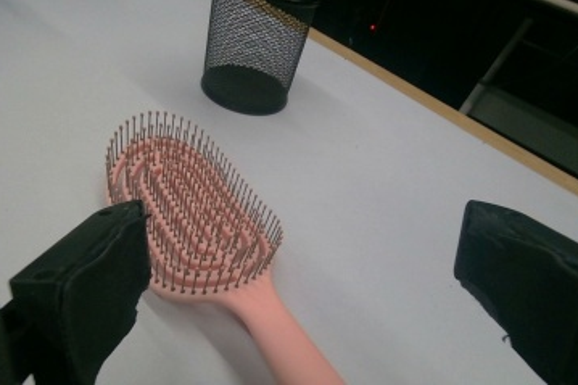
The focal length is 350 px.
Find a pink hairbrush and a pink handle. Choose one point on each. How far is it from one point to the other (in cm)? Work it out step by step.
Pink hairbrush: at (213, 227), depth ≈ 18.6 cm
Pink handle: at (298, 364), depth ≈ 14.5 cm
Difference across the image ≈ 6.8 cm
Depth difference = 18.6 − 14.5 = 4.1 cm
Straight-line distance = √(difference across the image² + depth difference²) = √(6.8² + 4.1²) = 7.9 cm
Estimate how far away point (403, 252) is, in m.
0.232
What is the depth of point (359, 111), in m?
0.364
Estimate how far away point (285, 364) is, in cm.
14.6
